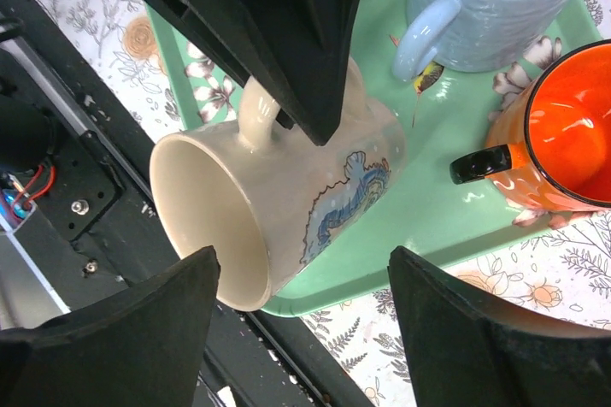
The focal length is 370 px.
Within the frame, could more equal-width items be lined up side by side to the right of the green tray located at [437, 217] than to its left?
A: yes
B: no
B

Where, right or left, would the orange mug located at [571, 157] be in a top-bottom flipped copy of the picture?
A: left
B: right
B

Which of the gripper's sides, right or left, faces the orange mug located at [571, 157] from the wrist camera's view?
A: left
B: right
B

